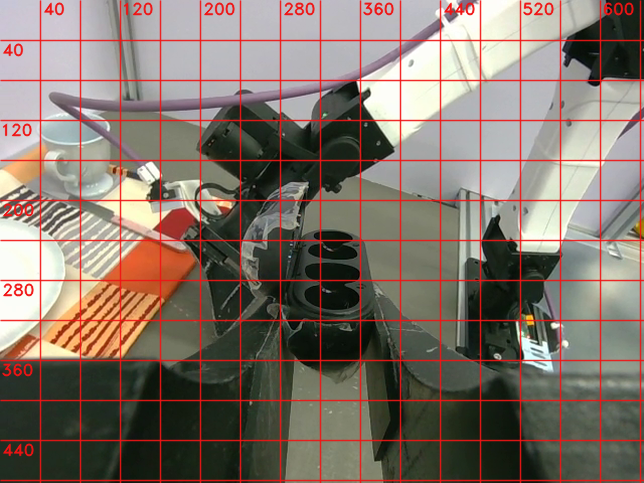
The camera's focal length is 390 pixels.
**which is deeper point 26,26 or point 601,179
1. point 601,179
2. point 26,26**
1

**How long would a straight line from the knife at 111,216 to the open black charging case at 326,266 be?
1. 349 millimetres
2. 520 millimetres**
2

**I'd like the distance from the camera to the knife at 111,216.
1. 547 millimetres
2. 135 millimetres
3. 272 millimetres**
1

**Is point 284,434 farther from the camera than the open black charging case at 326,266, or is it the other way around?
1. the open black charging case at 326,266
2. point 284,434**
1

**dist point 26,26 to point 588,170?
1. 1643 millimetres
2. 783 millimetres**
2

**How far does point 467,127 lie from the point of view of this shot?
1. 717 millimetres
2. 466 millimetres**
1

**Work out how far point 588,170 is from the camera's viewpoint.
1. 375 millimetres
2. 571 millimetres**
1

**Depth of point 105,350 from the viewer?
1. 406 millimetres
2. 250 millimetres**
1

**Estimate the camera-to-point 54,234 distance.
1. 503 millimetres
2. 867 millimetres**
1

